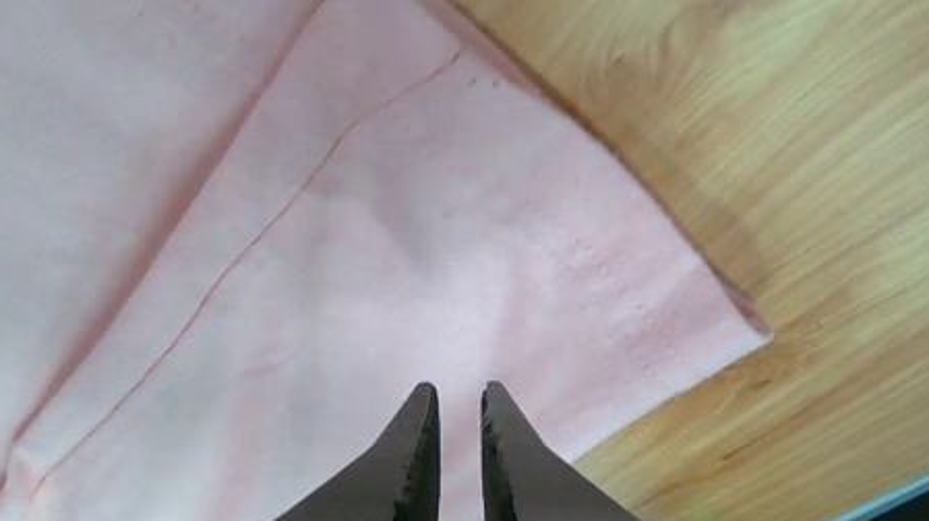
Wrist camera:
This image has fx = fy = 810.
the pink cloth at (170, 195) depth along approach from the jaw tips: 1.1in
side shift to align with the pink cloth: Left 2.1in
